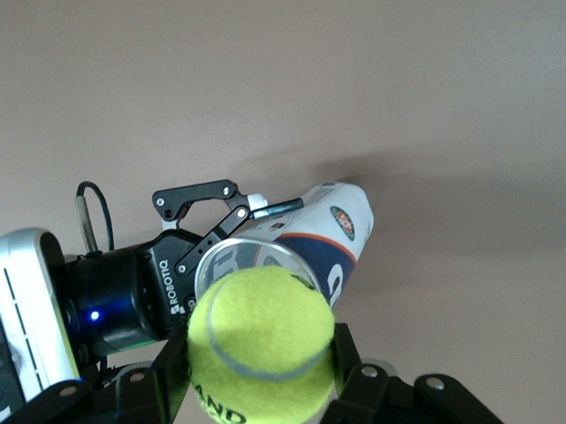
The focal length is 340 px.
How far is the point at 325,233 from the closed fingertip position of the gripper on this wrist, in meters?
0.076

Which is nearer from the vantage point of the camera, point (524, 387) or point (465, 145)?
point (465, 145)

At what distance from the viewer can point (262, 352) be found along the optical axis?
0.123 metres

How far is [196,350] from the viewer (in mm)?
130

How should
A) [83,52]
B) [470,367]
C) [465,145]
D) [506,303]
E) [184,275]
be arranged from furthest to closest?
[83,52] > [470,367] > [506,303] > [465,145] > [184,275]

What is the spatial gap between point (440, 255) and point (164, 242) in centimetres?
26.2

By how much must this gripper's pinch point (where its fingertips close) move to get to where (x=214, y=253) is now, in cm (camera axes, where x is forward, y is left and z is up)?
(2.7, 2.9, 3.7)

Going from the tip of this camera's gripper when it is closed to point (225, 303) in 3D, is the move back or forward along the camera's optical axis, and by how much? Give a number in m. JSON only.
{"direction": "back", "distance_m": 0.030}

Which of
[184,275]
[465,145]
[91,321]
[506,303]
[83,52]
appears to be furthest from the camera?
[83,52]

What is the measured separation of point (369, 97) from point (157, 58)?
260 millimetres

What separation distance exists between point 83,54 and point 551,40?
521mm

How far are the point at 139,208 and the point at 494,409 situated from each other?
1.631 ft

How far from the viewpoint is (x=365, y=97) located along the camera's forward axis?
0.332m

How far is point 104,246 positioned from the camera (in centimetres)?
54.3

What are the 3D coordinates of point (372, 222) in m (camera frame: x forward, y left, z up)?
(0.327, -0.084, -0.008)

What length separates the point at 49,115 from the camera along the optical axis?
0.509m

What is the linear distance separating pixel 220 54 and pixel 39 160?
372mm

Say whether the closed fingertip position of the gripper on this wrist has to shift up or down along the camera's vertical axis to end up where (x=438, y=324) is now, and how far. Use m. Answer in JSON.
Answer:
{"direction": "down", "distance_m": 0.059}

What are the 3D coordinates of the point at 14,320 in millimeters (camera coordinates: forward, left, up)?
(164, 131, -52)

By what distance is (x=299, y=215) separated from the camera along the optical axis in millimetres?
223

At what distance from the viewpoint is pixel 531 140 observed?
289 mm

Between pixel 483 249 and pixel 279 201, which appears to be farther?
pixel 279 201

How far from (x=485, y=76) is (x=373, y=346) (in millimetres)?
301

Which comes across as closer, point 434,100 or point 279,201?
point 434,100

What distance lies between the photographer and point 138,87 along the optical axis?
0.433 meters

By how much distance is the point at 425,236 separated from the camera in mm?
344

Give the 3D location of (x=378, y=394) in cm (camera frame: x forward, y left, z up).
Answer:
(10.1, -2.8, -5.4)
